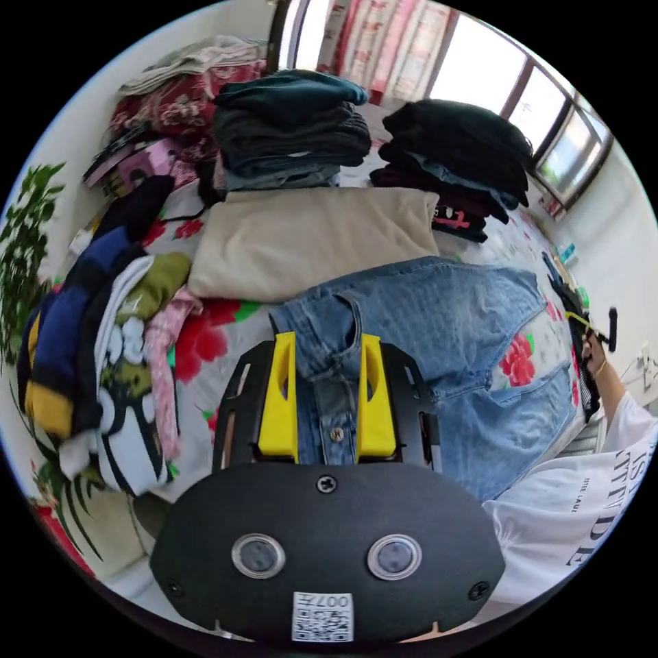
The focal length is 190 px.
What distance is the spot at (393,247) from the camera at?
38.2 cm
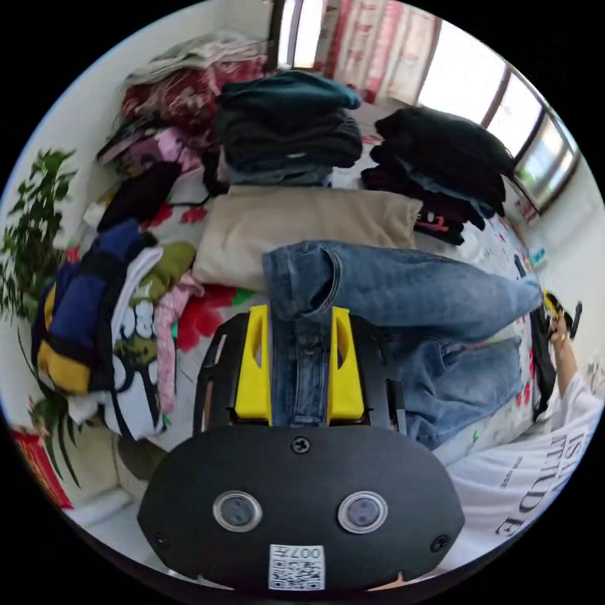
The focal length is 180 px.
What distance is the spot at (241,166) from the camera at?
35.2 cm
